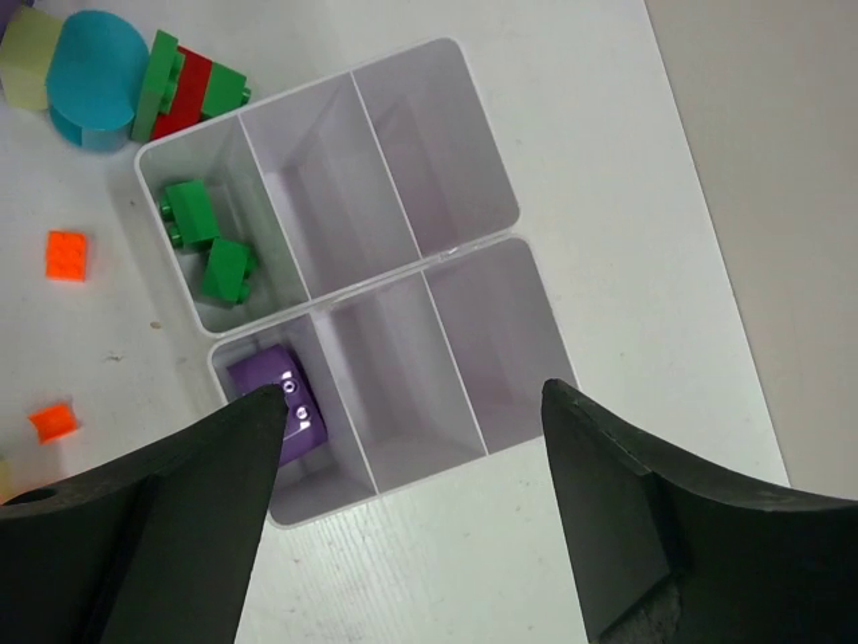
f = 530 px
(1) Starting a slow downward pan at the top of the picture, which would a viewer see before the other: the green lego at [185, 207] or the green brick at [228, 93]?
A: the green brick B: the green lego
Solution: A
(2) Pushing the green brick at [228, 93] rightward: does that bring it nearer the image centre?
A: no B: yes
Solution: B
